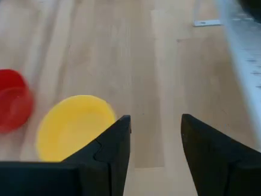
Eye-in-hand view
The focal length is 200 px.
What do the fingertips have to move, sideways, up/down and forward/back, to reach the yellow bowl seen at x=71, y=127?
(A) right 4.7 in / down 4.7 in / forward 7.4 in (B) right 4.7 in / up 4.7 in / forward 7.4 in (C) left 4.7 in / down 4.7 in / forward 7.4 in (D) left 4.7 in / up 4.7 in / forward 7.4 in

(C) left 4.7 in / down 4.7 in / forward 7.4 in

